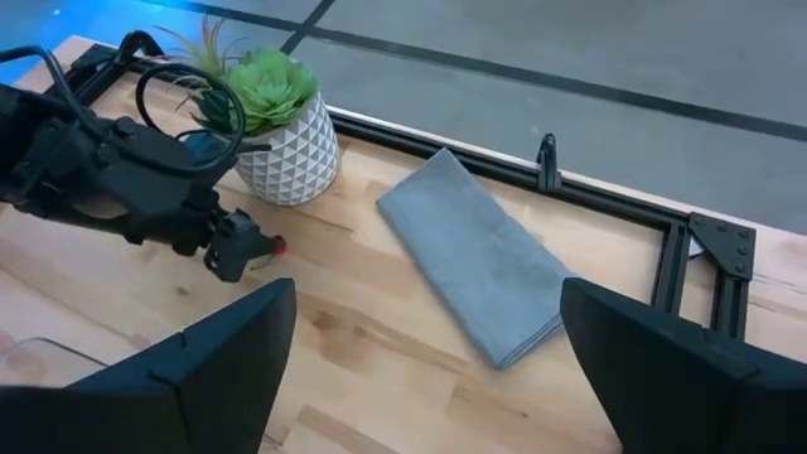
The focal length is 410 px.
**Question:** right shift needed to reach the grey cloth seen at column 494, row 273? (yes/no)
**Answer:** yes

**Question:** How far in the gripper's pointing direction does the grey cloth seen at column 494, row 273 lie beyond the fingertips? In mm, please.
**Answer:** around 301 mm

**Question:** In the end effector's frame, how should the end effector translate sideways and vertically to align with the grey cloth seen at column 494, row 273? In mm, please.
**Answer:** right: 88 mm, down: 147 mm

